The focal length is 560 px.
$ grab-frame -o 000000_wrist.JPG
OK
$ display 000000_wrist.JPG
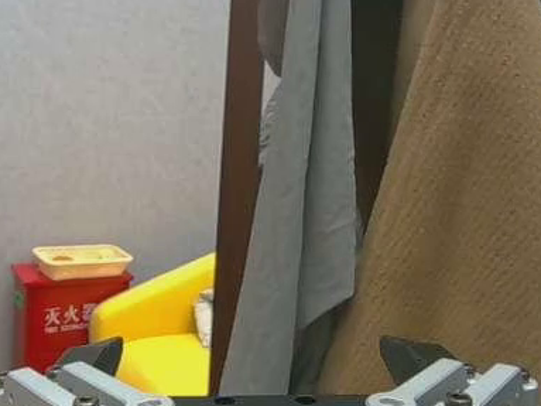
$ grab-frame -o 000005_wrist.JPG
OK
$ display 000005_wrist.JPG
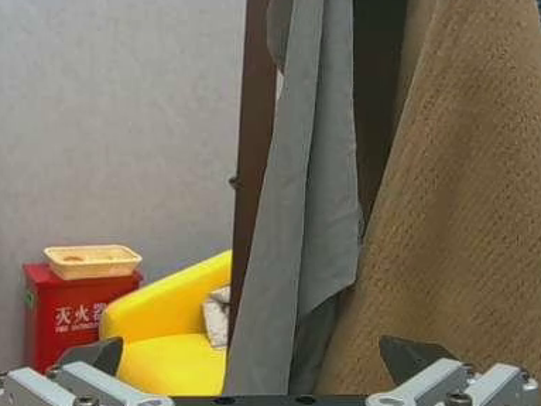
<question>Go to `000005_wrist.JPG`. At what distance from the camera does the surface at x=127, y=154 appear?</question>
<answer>around 1.97 m</answer>
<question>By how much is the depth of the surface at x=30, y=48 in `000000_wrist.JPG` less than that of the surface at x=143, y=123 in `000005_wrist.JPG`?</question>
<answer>0.27 m</answer>
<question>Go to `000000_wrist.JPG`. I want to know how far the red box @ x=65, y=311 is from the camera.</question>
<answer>around 1.67 m</answer>
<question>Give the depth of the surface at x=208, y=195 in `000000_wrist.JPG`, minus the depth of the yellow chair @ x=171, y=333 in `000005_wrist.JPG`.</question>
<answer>0.48 m</answer>
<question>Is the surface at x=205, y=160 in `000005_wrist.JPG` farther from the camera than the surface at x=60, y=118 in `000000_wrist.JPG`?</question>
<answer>yes</answer>
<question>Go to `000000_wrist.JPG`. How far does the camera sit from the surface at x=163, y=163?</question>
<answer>around 2.04 m</answer>
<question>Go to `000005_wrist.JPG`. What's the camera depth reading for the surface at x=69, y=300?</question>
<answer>around 1.68 m</answer>
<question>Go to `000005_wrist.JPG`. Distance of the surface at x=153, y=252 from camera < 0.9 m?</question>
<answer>no</answer>
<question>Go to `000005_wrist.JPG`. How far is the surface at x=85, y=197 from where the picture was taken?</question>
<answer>around 1.89 m</answer>
